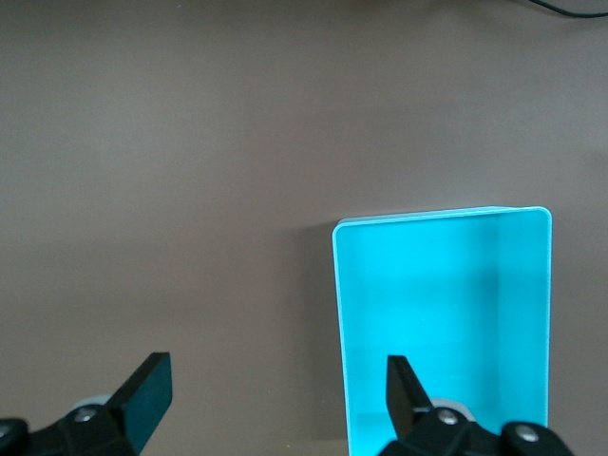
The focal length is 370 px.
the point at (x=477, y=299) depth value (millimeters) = 515
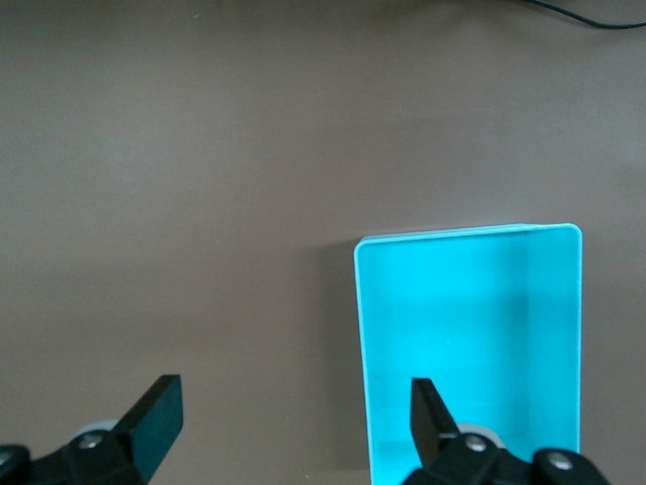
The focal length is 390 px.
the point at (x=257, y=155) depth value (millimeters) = 505
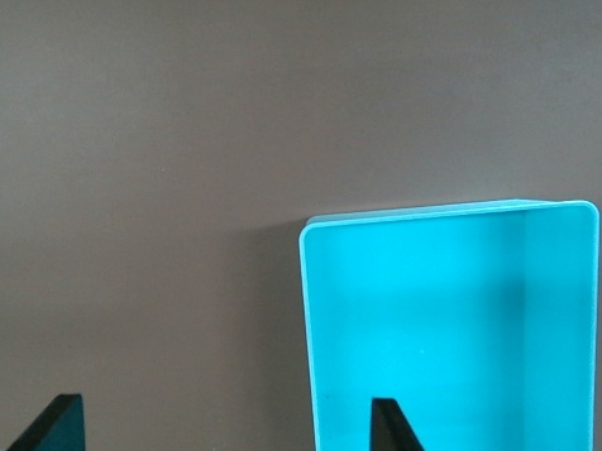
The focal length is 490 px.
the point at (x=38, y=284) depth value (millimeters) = 497
